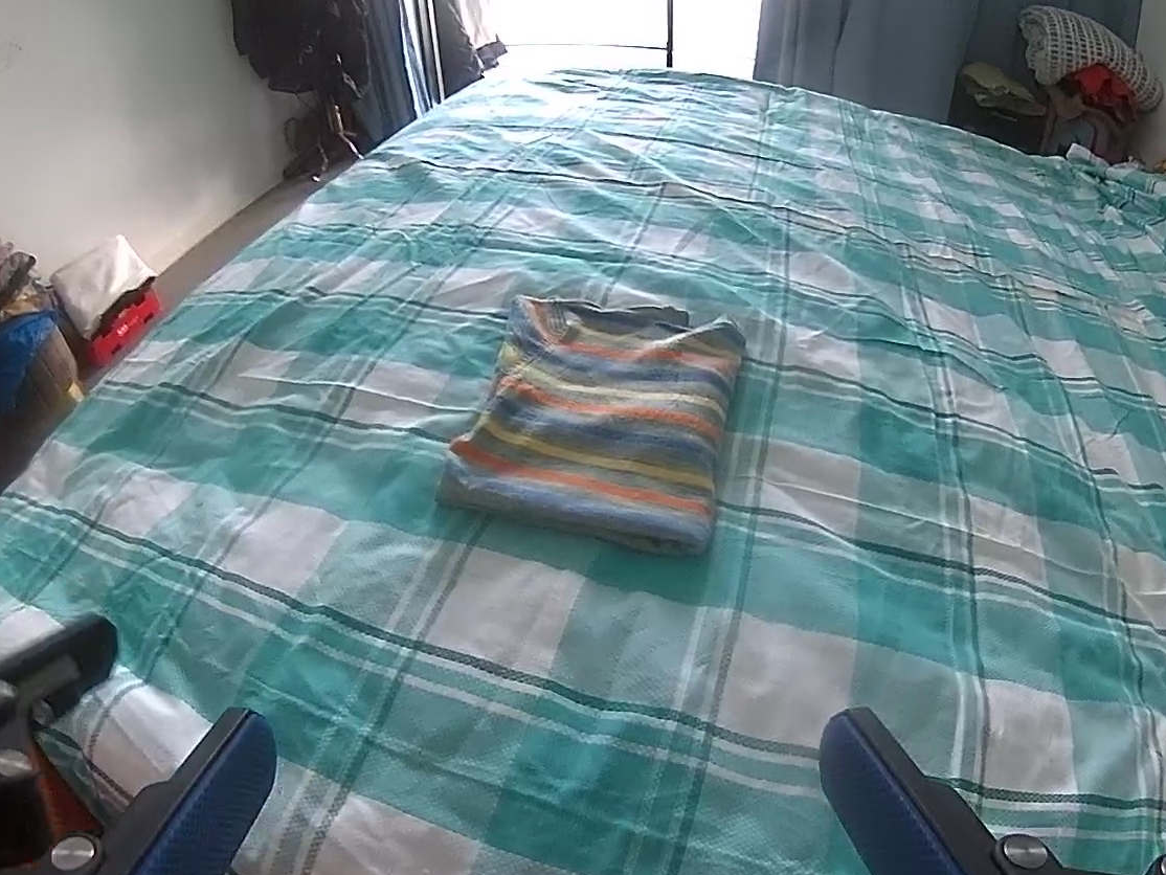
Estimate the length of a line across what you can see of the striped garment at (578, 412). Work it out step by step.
True span ≈ 18.6 cm
Opposite edges: (489, 395), (719, 441)
Apparent span = sqrt((719 - 489)^2 + (441 - 395)^2) = 235 px
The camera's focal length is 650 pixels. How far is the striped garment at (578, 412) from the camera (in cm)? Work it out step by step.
Distance from the camera = focal length * true span / apparent span = 650 * 18.6 / 235 = 51.4 cm
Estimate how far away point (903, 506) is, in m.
0.44
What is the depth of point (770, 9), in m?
1.63
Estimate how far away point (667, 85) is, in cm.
125.6
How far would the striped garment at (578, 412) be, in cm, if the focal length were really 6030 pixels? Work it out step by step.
Distance from the camera = focal length * true span / apparent span = 6030 * 18.6 / 235 = 477.3 cm
